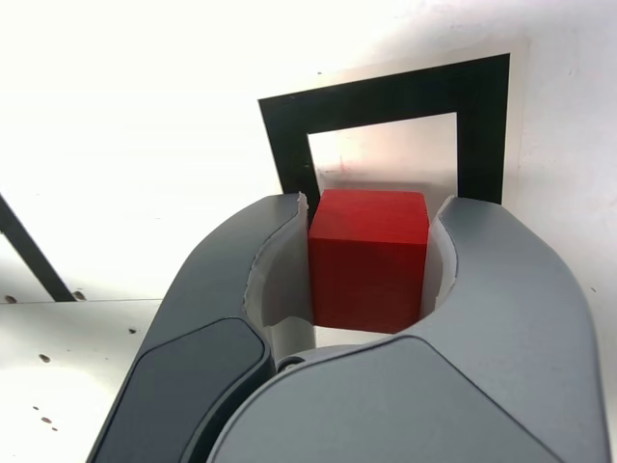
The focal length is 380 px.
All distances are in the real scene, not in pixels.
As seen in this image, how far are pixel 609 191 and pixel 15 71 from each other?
0.878 feet

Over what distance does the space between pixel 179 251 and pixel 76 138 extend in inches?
3.06

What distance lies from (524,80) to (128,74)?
0.531ft

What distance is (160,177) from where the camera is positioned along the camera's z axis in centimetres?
19.1

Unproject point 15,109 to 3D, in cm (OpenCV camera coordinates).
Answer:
(-14.4, -6.1, 18.5)

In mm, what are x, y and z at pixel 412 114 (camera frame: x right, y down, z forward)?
(43, -48, 152)

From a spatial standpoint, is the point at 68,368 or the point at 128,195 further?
the point at 68,368

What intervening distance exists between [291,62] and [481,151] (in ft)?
0.282

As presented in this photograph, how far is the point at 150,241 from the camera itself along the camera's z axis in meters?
0.216

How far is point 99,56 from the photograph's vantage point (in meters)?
0.162

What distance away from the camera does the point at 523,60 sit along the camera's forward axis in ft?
0.442

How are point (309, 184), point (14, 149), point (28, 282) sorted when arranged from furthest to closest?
point (28, 282) > point (14, 149) > point (309, 184)

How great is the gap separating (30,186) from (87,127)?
0.201 feet

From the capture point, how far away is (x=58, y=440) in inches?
15.89

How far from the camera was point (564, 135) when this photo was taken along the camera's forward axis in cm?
14.5

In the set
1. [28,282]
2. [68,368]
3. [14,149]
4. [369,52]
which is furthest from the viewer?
[68,368]

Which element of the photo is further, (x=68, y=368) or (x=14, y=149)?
(x=68, y=368)

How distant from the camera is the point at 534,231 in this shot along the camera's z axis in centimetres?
16.9

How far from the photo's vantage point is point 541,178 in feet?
0.513

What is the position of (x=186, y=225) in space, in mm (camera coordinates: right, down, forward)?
(-65, -4, 205)

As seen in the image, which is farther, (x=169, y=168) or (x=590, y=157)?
(x=169, y=168)

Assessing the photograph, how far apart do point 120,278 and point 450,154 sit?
0.677 ft

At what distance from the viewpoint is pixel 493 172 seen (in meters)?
0.158
